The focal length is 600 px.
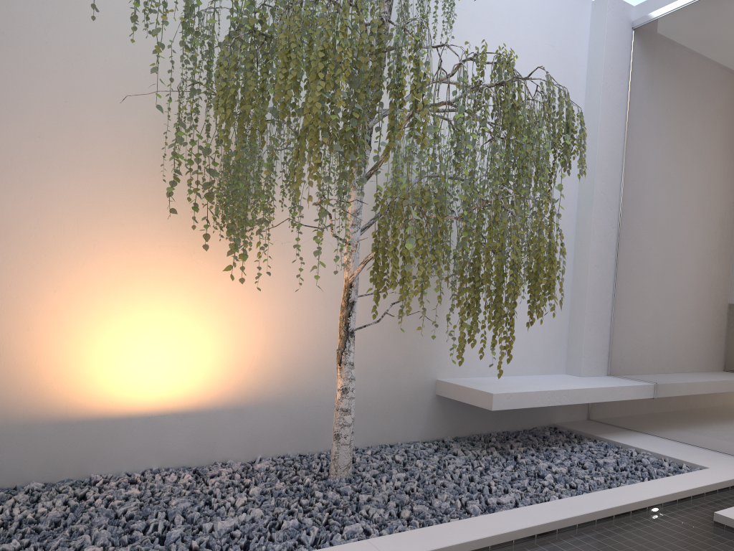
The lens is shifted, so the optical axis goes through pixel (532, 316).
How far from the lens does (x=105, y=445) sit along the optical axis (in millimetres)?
2965

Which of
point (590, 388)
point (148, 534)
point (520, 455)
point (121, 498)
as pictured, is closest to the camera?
point (148, 534)

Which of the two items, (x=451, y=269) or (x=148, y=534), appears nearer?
(x=148, y=534)

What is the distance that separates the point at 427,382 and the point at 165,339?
1.55 m

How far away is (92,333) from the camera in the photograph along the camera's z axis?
115 inches

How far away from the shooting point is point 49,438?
283cm

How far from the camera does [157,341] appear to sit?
3.08 m

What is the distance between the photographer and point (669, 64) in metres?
4.51

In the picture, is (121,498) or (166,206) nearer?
(121,498)

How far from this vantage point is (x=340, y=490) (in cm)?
291

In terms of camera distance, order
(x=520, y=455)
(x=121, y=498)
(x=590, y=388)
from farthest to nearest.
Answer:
(x=590, y=388) > (x=520, y=455) > (x=121, y=498)

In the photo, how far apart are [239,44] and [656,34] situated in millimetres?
3305

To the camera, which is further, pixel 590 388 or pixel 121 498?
pixel 590 388

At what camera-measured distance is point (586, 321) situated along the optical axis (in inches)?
184

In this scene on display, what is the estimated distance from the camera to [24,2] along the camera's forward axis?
2.69 meters

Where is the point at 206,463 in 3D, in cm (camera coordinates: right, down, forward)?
(-177, 79, 325)

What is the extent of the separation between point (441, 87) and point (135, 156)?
1833mm

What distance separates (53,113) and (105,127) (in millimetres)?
198

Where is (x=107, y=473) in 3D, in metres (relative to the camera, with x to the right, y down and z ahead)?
(-2.11, 0.77, 2.98)

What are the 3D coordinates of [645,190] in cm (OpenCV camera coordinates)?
(82, -97, 463)

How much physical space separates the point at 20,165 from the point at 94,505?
61.6 inches

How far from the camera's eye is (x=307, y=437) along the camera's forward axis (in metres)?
3.58

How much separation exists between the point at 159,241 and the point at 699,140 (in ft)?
11.1
